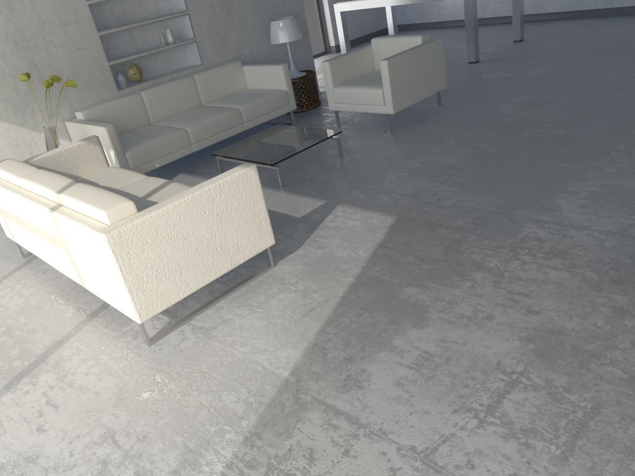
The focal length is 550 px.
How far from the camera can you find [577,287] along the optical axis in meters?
2.29

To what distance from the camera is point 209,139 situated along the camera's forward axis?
4734 mm

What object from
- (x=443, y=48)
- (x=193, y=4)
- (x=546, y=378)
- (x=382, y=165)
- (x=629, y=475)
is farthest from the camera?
(x=193, y=4)

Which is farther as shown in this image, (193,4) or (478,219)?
(193,4)

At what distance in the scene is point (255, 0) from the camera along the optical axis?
18.8 feet

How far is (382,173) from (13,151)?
2.99 m

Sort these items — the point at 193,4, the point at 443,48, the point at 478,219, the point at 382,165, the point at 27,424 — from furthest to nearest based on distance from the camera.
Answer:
the point at 193,4 → the point at 443,48 → the point at 382,165 → the point at 478,219 → the point at 27,424

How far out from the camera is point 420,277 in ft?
8.46

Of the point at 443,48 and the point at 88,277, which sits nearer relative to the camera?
the point at 88,277

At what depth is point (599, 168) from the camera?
10.7 ft

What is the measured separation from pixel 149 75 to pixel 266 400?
13.8ft

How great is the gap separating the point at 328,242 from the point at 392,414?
1.36m

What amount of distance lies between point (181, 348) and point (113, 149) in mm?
2290

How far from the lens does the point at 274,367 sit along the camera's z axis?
2198 mm

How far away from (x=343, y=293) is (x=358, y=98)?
258cm

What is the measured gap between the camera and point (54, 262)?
3.00m

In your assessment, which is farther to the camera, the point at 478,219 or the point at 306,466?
the point at 478,219

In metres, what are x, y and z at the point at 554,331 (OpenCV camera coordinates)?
(0.89, 0.35, 2.08)

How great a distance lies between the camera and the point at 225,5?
18.1 feet

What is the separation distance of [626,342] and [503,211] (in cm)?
118

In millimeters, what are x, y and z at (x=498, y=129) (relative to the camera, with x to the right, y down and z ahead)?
(1382, -824, 4190)

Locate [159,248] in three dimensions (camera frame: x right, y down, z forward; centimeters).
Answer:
(-68, 4, 236)

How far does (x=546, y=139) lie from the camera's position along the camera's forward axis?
3.83 metres
